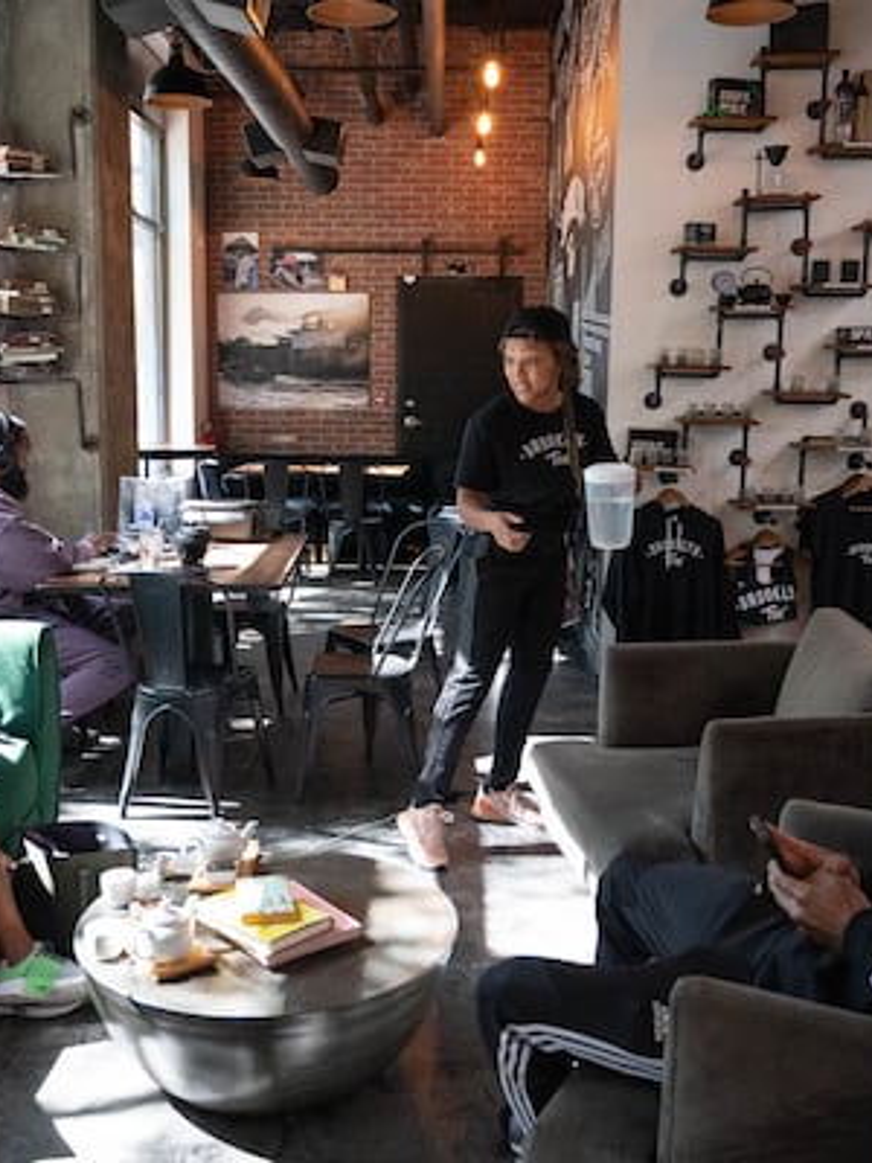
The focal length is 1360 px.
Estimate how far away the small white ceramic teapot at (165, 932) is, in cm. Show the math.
Edges: (135, 935), (195, 935)
True span ≈ 10.9 cm
Span in the image = 195 − 135 = 60 px
Depth = focal length × true span / span in the image = 1360 × 10.9 / 60 = 247.1 cm
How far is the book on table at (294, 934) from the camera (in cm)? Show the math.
Edges: (192, 904), (363, 933)
True span ≈ 32.7 cm
Span in the image = √((363 − 192)² + (933 − 904)²) = 173 px
Depth = focal length × true span / span in the image = 1360 × 32.7 / 173 = 257.1 cm
